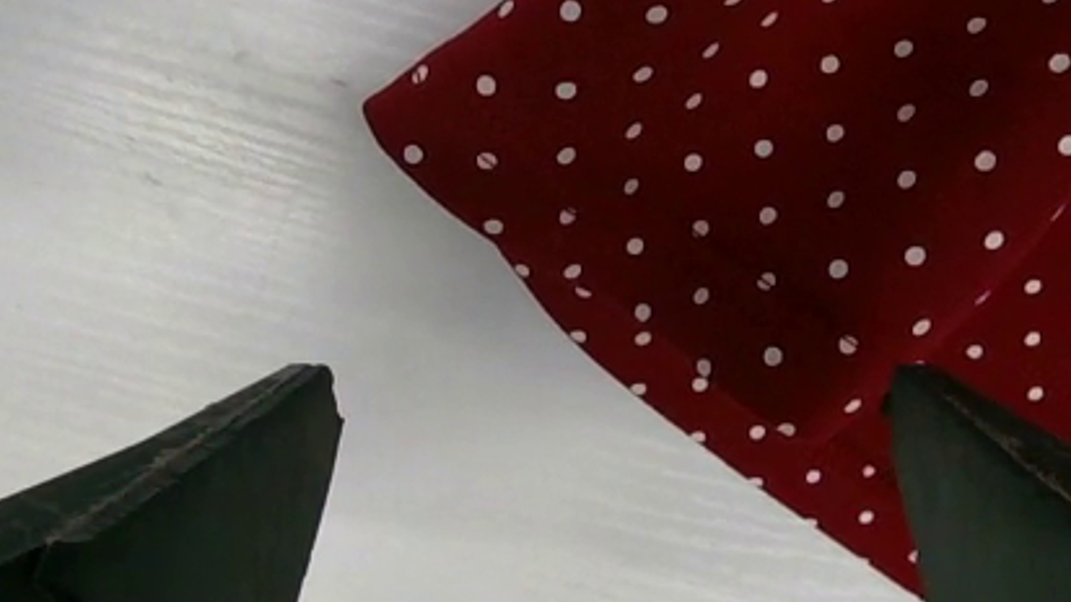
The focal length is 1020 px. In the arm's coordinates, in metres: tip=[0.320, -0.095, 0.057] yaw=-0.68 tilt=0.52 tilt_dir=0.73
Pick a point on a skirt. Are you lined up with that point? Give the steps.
Skirt: pixel (1061, 27)
Going straight down, the gripper lands at: (600, 292)
Gap right in the picture ≈ 0.076 m
Gap up in the picture ≈ 0.046 m
Picture right, in the arm's axes = (cos(yaw), sin(yaw)) = (cos(-0.68), sin(-0.68)) = (0.778, -0.629)
Picture up, in the arm's axes = (-sin(yaw), cos(yaw)) = (0.629, 0.778)
Move = gap right · picture right + gap up · picture up = 0.076 · (0.778, -0.629) + 0.046 · (0.629, 0.778) = (0.088, -0.012) m
Goal = tip + move = (0.320, -0.095) + (0.088, -0.012) = (0.408, -0.107) m
Distance to move = √(0.088² + (-0.012)²) = 0.089 m
Lined up (within 0.02 m)? 0.089 ≥ 0.02, so no
